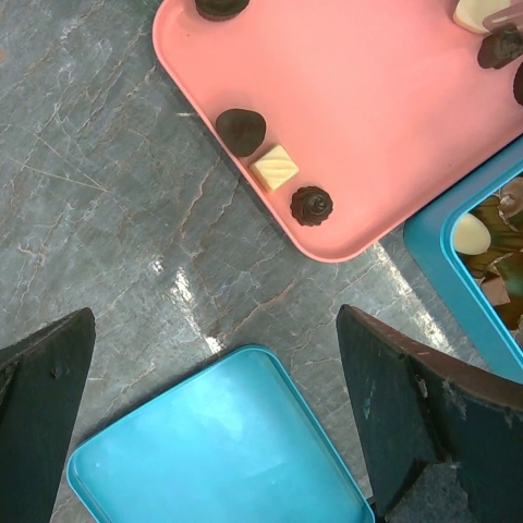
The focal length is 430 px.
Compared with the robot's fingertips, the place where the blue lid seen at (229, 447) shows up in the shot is lower.
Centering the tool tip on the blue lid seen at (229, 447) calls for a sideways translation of 0.9 cm to the right.
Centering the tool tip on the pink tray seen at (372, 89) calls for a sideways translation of 11.1 cm to the right.
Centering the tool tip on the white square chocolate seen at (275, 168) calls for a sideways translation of 4.0 cm to the right.
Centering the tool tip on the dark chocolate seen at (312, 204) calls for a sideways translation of 6.6 cm to the right.
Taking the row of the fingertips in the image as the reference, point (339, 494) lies below it.
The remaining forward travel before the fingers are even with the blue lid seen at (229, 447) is 2.0 cm.
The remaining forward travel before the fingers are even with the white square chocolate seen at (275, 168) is 15.6 cm.
